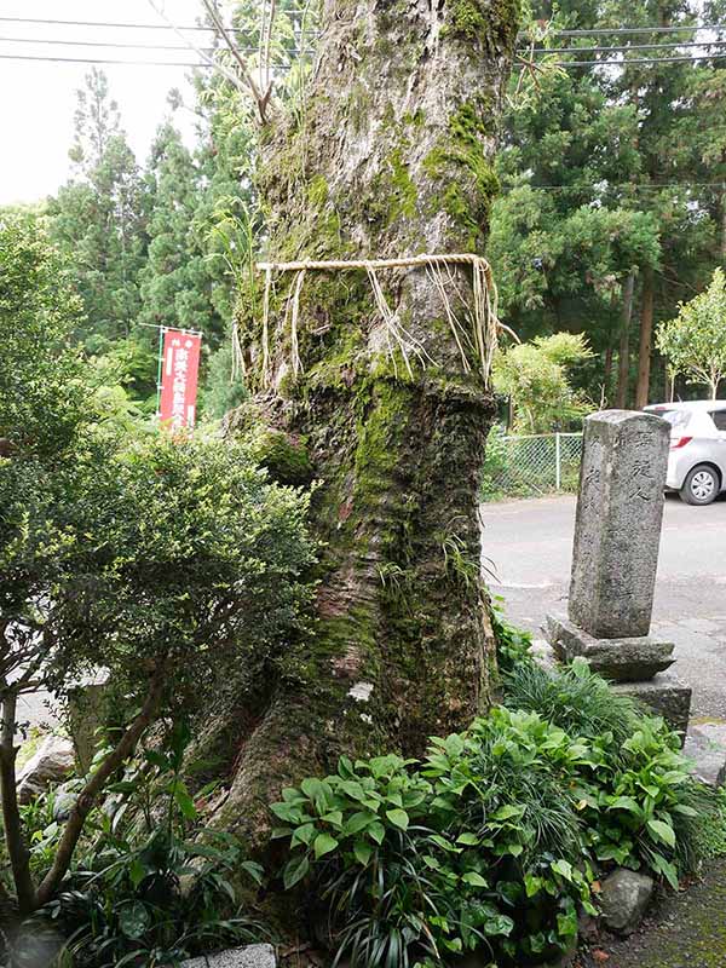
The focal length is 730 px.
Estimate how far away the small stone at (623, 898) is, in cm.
257.8
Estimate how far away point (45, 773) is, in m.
3.27
